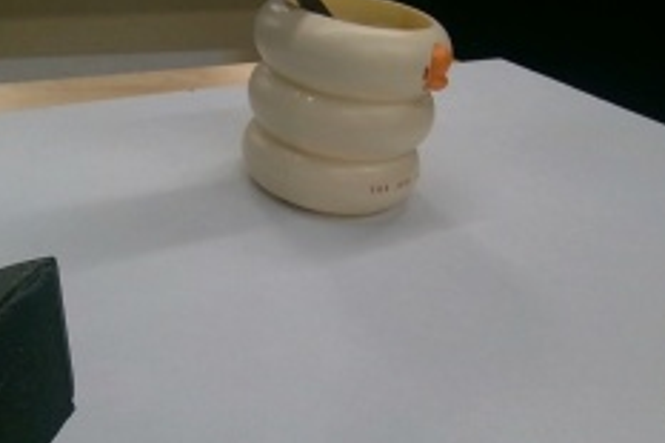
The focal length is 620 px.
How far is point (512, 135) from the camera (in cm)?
49.4
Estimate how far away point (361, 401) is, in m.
0.231
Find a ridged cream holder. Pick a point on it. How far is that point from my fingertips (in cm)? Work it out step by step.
Where the fingertips would meet: at (360, 309), depth ≈ 11.4 cm
Ridged cream holder: at (352, 67), depth ≈ 28.9 cm
Forward = object depth - fingertip depth = 28.9 - 11.4 = 17.5 cm
Right of the fingertips ≈ 1.1 cm
Down from the fingertips ≈ -10.1 cm
Distance = sqrt(forward^2 + right^2 + down^2) = sqrt(17.5^2 + 1.1^2 + (-10.1)^2) = 20.2 cm
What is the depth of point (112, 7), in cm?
152.7
